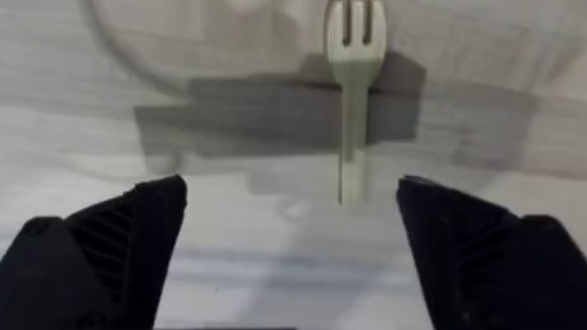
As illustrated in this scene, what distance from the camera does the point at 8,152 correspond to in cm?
22.7

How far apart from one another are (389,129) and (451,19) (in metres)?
0.059

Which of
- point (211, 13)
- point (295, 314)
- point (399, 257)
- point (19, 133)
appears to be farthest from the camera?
point (295, 314)

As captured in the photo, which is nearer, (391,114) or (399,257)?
(391,114)

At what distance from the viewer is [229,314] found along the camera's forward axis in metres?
0.306

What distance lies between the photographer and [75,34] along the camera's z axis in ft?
0.645

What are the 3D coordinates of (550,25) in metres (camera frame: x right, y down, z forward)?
(0.115, -0.062, 0.207)

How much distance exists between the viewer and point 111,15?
0.193 meters

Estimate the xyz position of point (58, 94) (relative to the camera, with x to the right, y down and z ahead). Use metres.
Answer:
(-0.108, -0.033, 0.211)

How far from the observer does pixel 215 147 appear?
0.232 meters

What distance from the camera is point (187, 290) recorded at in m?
0.290

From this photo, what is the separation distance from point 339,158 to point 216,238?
8.6cm

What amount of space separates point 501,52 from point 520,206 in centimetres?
9.9

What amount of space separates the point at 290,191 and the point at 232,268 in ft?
0.223

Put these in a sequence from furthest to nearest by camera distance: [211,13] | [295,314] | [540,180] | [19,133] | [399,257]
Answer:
[295,314] > [399,257] > [540,180] > [19,133] > [211,13]

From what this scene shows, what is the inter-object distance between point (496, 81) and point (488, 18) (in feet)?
0.105

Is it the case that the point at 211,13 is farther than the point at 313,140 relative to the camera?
No

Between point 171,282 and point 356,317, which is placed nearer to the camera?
point 171,282

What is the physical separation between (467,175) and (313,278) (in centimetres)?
11.3

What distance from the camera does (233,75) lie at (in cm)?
21.1

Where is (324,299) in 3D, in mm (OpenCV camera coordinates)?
(20, 88, 303)

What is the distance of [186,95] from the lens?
215 mm

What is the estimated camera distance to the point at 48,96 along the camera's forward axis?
211mm
